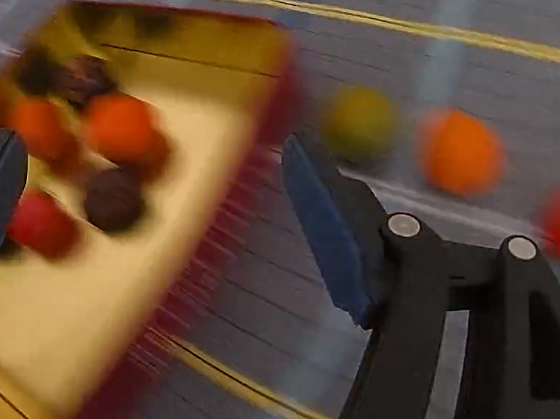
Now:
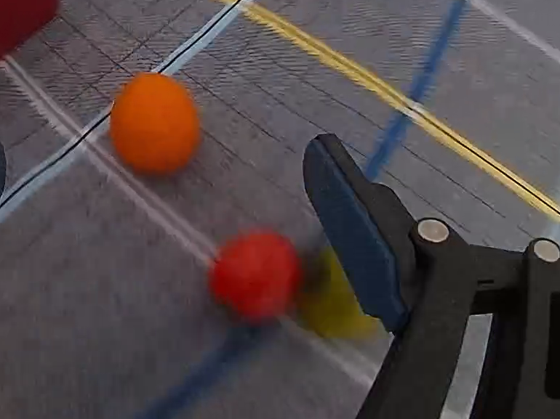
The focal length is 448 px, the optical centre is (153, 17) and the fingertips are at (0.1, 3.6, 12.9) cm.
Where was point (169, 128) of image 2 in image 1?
[479, 154]
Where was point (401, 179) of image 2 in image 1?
out of view
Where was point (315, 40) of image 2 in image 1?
[517, 41]
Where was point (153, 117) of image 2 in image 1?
[466, 151]
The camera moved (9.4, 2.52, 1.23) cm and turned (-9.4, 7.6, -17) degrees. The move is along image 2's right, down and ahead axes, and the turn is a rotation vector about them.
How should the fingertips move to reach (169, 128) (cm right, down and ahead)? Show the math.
Match in image 1: (479, 154)
Lens distortion: too large to triangulate
Depth by eye ≈ 15.5 cm
Right of the camera = (x − centre x) × depth ÷ focal length = (169 − 153) × 15.5 ÷ 448 = 0.6 cm
Down from the camera = (y − centre y) × depth ÷ focal length = (128 − 17) × 15.5 ÷ 448 = 3.8 cm
Offset = (right, down, depth) − fingertips = (0.6, 3.8, 15.5) − (0.1, 3.6, 12.9) = (0.5, 0.2, 2.6) cm
Between the fingers? no
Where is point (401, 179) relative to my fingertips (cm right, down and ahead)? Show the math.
Match in image 1: out of view, so can't triangulate
Depth by eye ≈ 15.7 cm
Right of the camera ≈ 10.3 cm
Down from the camera ≈ 6.8 cm
Offset = (right, down, depth) − fingertips = (10.3, 6.8, 15.7) − (0.1, 3.6, 12.9) = (10.2, 3.2, 2.8) cm
Between the fingers? no
